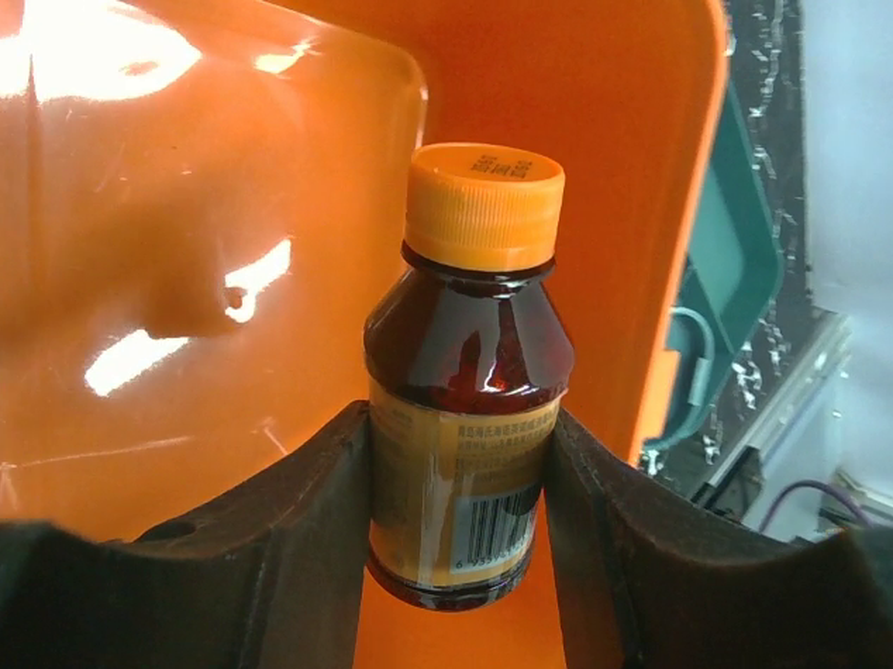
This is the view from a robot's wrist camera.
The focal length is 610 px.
The physical length of the bottle at (464, 337) comes to roughly 3.8 in.
Measured across, the bottle at (464, 337) comes to 1.5 in.
The image puts the bottle at (464, 337) at a depth of 4.3 in.
